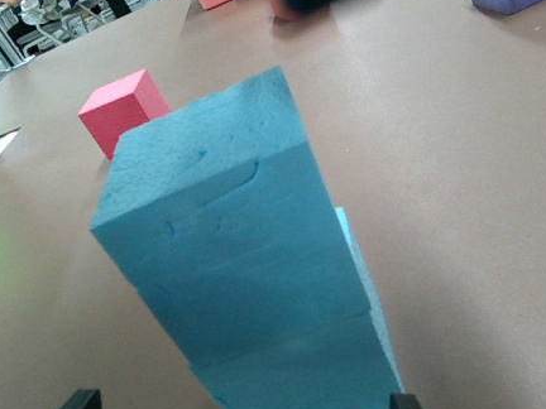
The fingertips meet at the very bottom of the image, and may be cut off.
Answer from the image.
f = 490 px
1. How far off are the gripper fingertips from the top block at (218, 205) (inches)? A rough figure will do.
3
